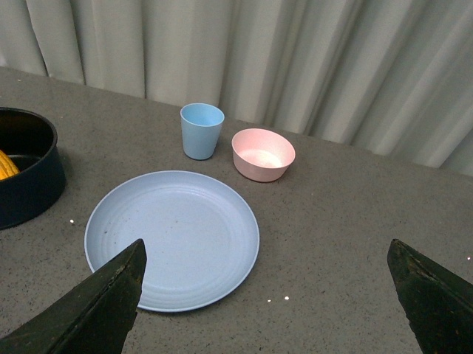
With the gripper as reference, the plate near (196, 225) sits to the left.
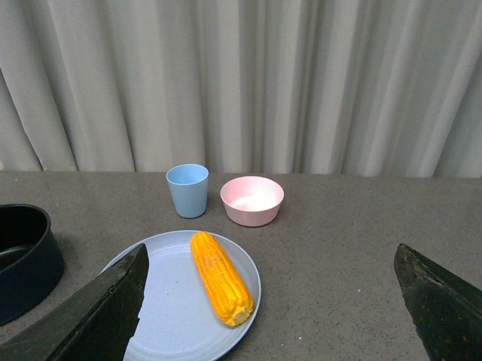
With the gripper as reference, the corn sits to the left.
